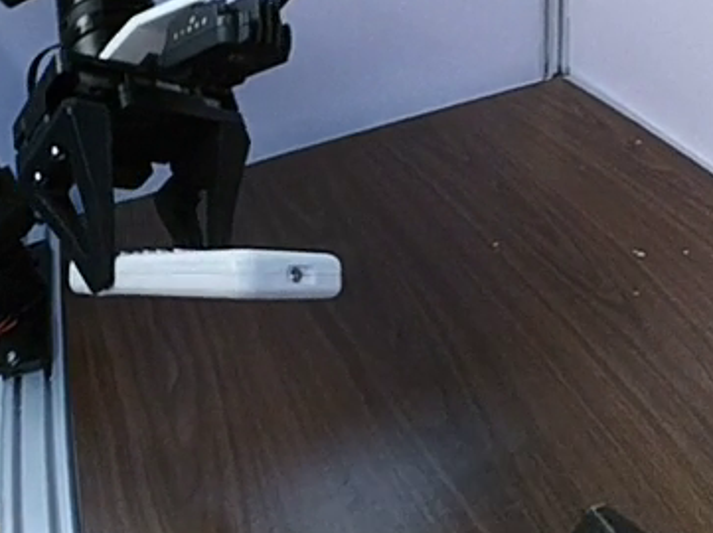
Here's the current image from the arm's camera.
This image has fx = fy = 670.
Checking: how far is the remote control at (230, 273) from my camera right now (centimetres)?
About 22.0 centimetres.
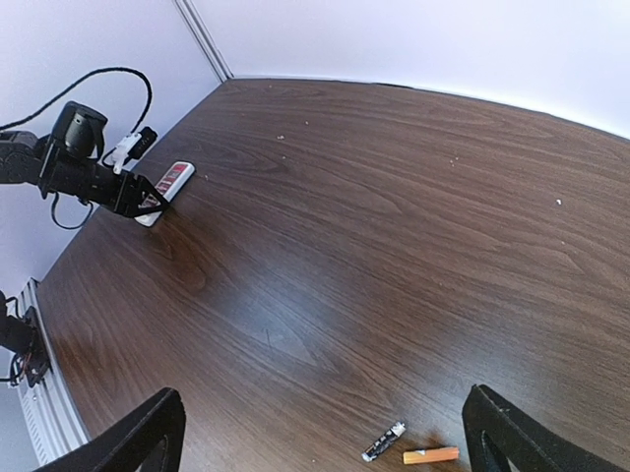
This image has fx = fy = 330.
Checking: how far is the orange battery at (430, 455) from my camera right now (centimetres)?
About 20.9 centimetres.
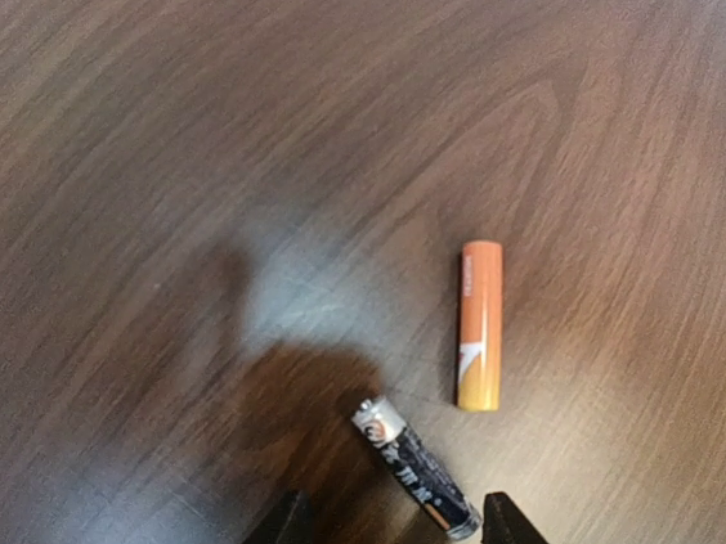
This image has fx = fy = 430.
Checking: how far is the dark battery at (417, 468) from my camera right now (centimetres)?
About 9.2 centimetres.
